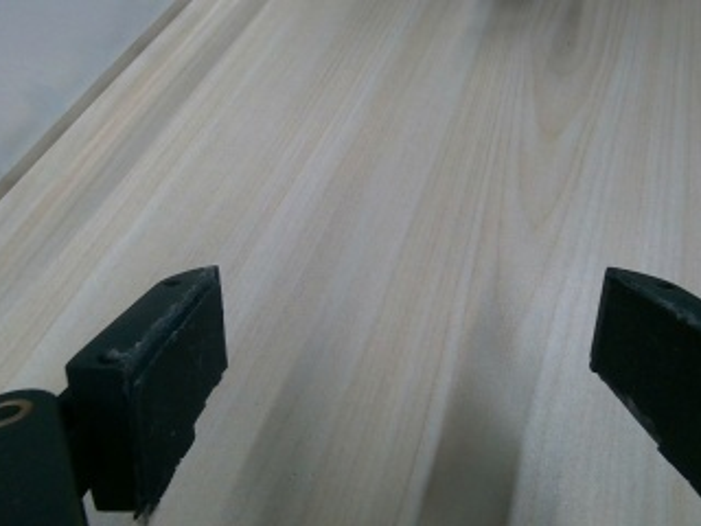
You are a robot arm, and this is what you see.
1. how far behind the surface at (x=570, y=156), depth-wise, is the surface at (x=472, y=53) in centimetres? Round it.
The surface at (x=472, y=53) is 3 cm farther back.
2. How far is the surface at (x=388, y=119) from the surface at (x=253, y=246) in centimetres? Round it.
Just about 7 cm.
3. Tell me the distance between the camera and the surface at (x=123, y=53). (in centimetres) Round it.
Roughly 18 cm.
